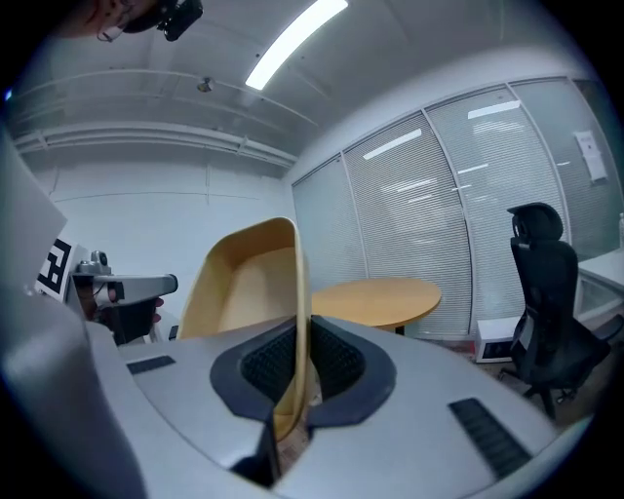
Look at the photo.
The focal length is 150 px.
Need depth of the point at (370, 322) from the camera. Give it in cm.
61.8
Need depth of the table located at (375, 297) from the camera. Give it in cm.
92.5
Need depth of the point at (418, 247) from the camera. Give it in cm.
127.4
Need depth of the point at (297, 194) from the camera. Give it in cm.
244.6
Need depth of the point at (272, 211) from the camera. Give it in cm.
242.8
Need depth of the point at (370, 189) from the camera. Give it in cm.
156.7
